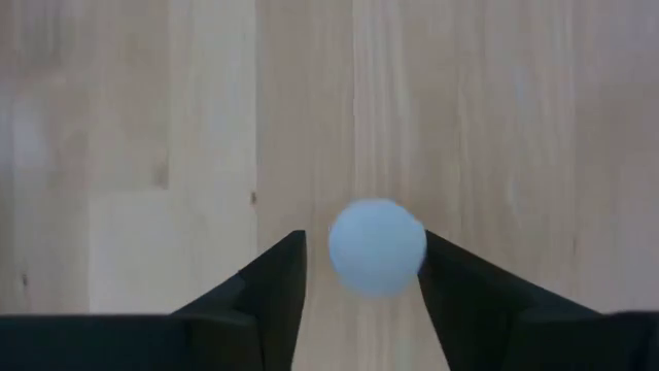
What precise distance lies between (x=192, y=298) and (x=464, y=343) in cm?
13.6

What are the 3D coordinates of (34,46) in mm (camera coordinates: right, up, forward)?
(-165, 79, 183)

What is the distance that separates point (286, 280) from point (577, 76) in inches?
5.84

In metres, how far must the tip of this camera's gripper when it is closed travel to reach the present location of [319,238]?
0.05

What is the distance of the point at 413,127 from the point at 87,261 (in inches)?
7.11

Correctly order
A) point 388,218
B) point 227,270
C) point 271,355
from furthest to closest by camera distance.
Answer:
1. point 227,270
2. point 388,218
3. point 271,355

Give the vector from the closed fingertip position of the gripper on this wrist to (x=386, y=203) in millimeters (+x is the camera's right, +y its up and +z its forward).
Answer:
(5, 15, -18)

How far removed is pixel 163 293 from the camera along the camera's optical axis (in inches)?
6.59

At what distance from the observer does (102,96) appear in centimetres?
17.6

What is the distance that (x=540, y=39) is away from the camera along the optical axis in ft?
0.47

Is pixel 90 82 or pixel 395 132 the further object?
pixel 90 82

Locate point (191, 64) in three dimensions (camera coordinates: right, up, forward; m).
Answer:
(-0.072, 0.063, 0.168)

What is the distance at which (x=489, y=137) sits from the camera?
0.15 m

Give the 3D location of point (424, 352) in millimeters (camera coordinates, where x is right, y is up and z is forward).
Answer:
(41, -73, 148)

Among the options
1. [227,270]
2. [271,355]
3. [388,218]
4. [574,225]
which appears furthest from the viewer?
[227,270]

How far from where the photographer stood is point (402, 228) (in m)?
0.09

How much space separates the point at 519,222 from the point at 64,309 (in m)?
0.23

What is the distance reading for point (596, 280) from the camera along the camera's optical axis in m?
0.14

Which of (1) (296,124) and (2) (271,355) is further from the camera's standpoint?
(1) (296,124)

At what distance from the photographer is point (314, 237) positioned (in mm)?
156

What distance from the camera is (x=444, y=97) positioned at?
14.9cm

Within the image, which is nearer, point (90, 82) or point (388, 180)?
point (388, 180)

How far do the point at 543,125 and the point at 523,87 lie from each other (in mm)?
19

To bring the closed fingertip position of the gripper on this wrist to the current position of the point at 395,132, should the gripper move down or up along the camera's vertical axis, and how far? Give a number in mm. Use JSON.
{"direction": "up", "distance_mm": 45}

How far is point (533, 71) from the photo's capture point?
143mm

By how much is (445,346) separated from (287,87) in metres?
0.13

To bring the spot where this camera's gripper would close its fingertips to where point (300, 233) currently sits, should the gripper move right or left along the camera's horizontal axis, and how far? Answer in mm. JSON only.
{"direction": "left", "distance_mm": 20}
